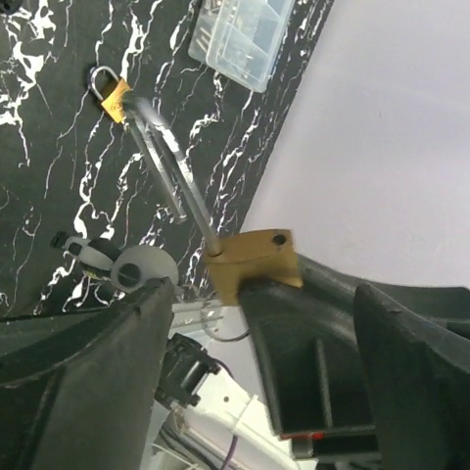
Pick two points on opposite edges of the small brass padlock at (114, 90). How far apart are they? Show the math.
Real size ≈ 3.2 cm
Edges: (100, 101), (126, 82)
Size in pixels = sqrt((126 - 100)^2 + (101 - 82)^2) = 32 px
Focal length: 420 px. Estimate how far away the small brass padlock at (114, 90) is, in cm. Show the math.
Depth = focal length * real size / size in pixels = 420 * 3.2 / 32 = 42.0 cm
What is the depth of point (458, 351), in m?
0.084
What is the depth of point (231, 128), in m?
0.649
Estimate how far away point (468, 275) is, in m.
0.703
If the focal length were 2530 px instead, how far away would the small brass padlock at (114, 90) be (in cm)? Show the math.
Depth = focal length * real size / size in pixels = 2530 * 3.2 / 32 = 253.0 cm
